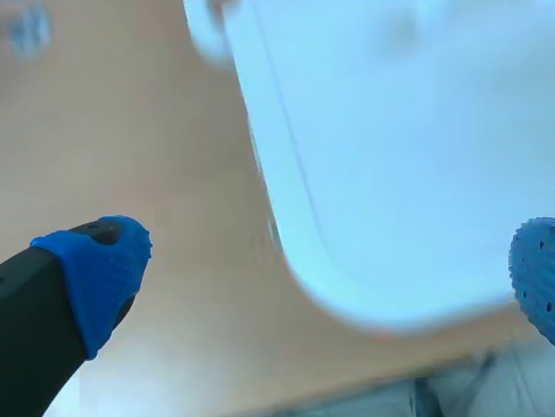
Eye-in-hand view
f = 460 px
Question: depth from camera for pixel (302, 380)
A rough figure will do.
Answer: Roughly 44 centimetres

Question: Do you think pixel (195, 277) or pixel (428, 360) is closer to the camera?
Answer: Pixel (428, 360)

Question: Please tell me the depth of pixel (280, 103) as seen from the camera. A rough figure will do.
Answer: Roughly 26 centimetres

